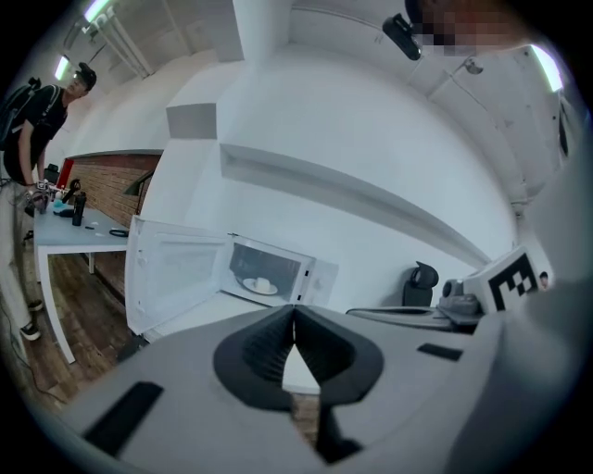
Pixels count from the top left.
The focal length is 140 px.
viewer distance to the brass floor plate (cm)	Brass floor plate not found
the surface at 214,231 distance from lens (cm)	38.5
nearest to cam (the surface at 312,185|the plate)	plate
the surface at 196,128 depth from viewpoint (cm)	59.0
